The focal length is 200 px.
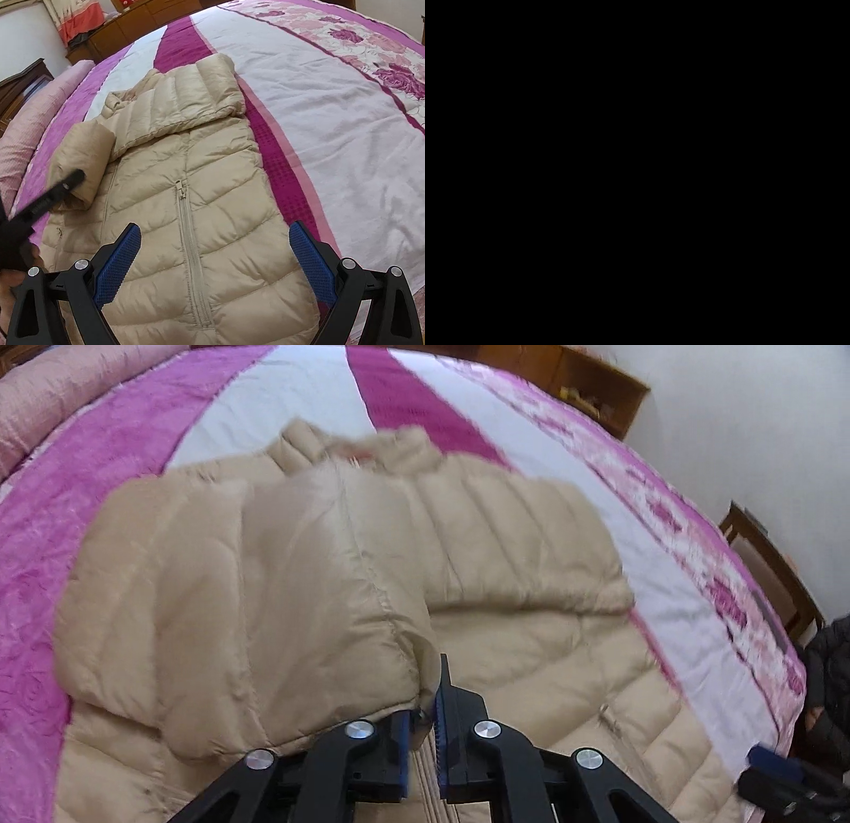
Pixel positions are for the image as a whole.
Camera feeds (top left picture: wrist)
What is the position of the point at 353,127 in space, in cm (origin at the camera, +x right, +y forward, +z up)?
(17.5, 19.3, 5.7)

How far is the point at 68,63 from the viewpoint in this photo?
1599 millimetres

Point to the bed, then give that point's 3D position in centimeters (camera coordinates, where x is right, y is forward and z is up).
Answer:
(345, 111), at (17.9, 20.9, 8.2)

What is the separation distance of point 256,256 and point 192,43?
0.653 metres

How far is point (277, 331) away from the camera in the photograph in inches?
3.91

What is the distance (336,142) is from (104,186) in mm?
331

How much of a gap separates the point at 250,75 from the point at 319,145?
0.201 meters

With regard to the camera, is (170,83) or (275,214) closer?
(275,214)

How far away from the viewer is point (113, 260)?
77 millimetres

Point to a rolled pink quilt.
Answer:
[35,121]

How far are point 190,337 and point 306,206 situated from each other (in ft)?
0.517

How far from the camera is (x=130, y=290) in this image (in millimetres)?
152

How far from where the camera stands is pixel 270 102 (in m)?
0.264

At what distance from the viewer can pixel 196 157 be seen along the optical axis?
22.9 centimetres

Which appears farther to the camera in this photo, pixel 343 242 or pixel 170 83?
pixel 170 83

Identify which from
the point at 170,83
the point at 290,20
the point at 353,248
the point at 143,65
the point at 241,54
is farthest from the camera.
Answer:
the point at 143,65

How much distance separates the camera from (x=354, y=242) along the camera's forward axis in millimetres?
128

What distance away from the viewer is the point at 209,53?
44.9cm

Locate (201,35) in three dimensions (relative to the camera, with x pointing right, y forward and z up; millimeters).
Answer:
(-43, 585, 501)
